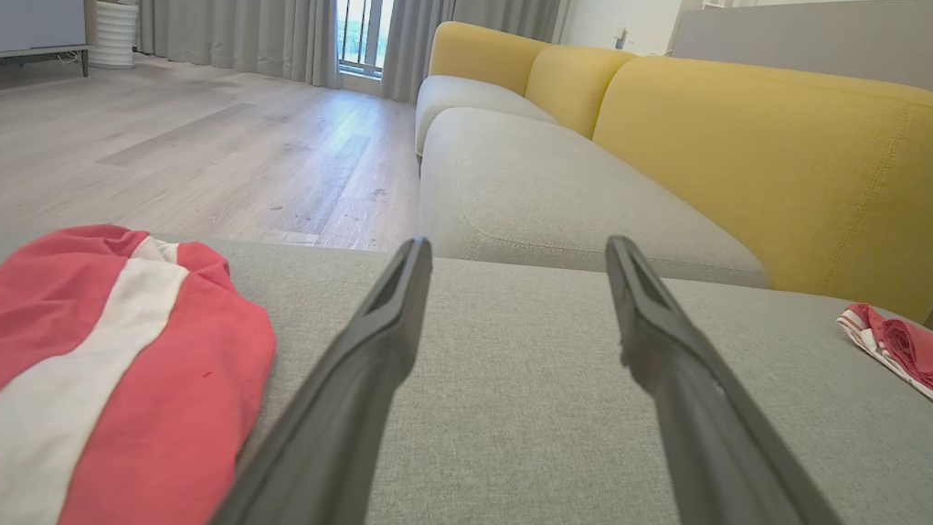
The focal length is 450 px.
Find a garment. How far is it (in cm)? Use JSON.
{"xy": [102, 348], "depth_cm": 20.3}
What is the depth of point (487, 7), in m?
3.46
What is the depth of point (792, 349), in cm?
40.3
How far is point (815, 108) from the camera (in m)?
0.80
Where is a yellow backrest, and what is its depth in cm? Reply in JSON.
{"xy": [838, 166], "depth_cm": 72.6}
